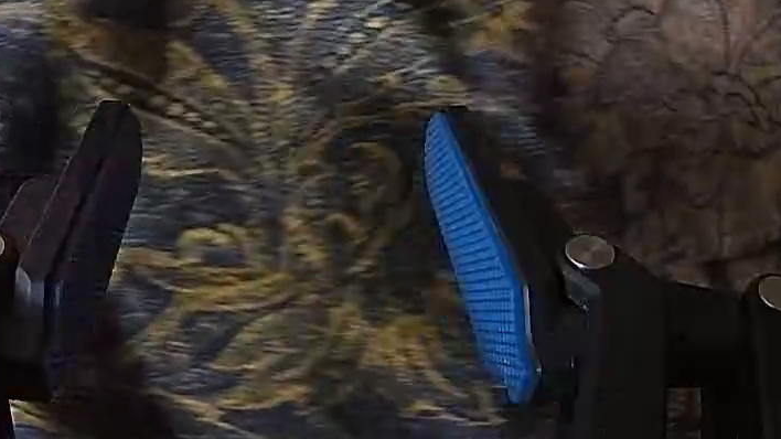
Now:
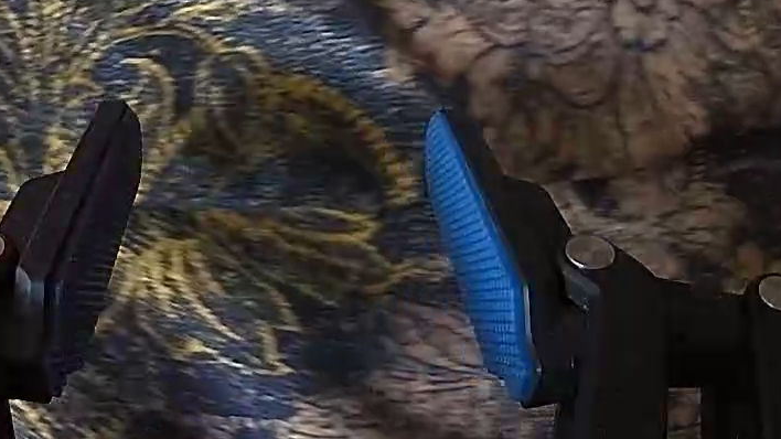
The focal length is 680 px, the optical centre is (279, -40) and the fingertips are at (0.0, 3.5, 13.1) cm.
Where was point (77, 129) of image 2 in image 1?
[311, 208]
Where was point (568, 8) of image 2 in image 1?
[697, 120]
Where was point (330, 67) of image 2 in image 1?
[531, 164]
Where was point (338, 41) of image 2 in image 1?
[539, 141]
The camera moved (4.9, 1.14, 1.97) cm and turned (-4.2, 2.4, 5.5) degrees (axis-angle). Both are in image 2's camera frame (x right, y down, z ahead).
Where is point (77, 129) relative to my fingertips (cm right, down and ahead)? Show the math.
Same point in image 1: (311, 208)
Lens distortion: small
With the camera's turn undone = (311, 208) rotated by (4.2, -2.4, -5.5) degrees = (303, 150)
Disparity in x = 303 - 77 = 226 px
Pixels from centre = 303 - 279 = 24 px
Depth = (focal length * move right - pixels from centre * move ahead) / disparity = (680 * 4.9 - 24 * 1.97) / 226 = (3332 - 47.28) / 226 = 3284.72 / 226 = 14.5 cm
Right of the camera ≈ -4.5 cm
Down from the camera ≈ 3.8 cm
Offset = (right, down, depth) - fingertips = (-4.5, 3.8, 14.5) - (0.0, 3.5, 13.1) = (-4.5, 0.3, 1.4) cm
Between the fingers? maybe
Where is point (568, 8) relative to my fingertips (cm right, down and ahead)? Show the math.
Same point in image 1: (697, 120)
Lens distortion: too large to triangulate
Depth ≈ 16.2 cm
Right of the camera ≈ 7.4 cm
Down from the camera ≈ 1.2 cm
Offset = (right, down, depth) - fingertips = (7.4, 1.2, 16.2) - (0.0, 3.5, 13.1) = (7.4, -2.3, 3.1) cm
Between the fingers? no
